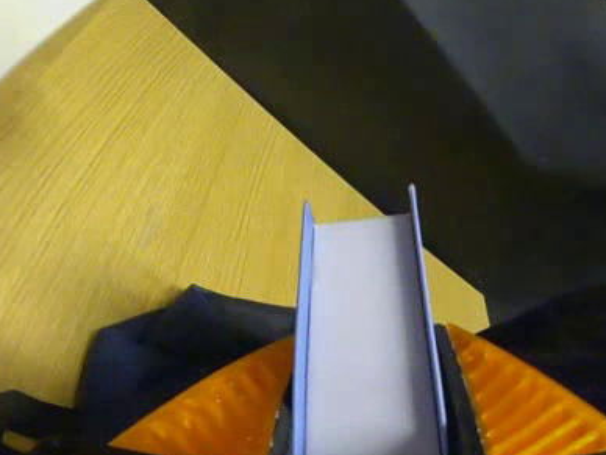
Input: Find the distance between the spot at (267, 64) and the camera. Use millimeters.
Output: 423 mm or so.
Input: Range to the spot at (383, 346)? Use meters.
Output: Roughly 0.128 m from the viewpoint.
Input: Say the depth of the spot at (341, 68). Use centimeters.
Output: 41.6 cm from the camera.
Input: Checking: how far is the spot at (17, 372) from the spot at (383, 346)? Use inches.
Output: Roughly 7.3 in.
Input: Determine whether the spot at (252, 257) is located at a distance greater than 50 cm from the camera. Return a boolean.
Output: False
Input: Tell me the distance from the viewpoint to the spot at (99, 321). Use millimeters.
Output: Somewhere near 254 mm.
